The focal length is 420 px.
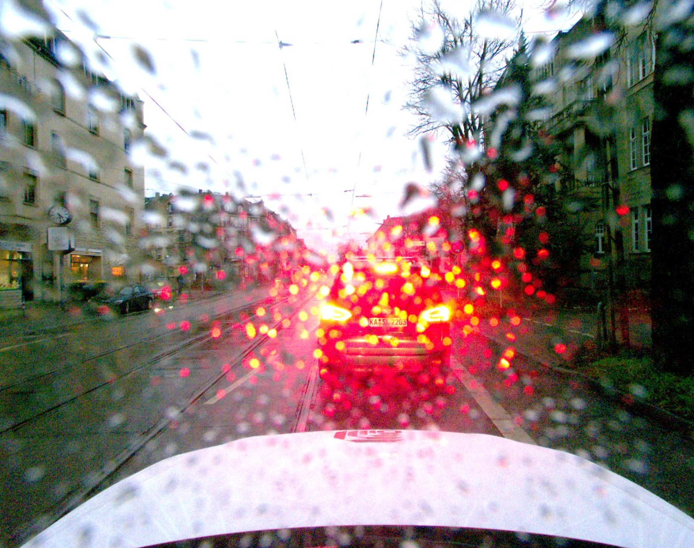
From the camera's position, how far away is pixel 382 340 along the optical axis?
5247 mm

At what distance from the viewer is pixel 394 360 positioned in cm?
516

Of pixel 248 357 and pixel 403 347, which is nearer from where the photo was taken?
pixel 403 347

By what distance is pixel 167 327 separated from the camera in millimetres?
13652

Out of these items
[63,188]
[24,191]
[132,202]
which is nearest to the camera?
[24,191]

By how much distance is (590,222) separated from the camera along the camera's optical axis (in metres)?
21.0

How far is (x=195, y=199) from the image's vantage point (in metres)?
56.9

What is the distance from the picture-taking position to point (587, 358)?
6762 millimetres

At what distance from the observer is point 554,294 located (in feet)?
53.1

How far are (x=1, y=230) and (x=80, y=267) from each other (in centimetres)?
1838

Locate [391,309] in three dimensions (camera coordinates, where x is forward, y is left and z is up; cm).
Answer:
(526, -58, -44)

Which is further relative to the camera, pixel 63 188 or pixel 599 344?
pixel 63 188

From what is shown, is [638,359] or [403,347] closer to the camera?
[403,347]

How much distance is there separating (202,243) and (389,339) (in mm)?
56216

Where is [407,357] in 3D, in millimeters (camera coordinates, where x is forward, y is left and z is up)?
(5203, -779, -1040)

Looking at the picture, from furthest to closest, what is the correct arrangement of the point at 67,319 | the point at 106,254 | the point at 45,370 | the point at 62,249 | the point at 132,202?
the point at 132,202
the point at 106,254
the point at 62,249
the point at 67,319
the point at 45,370

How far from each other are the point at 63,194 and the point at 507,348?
1163 inches

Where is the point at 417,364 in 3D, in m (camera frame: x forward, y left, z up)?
(5.23, -0.90, -1.12)

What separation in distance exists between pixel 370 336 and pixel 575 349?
181 inches

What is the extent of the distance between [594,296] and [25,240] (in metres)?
28.8

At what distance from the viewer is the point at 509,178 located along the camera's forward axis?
65.0 ft

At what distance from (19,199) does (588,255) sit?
2951cm

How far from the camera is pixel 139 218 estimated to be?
3778 cm
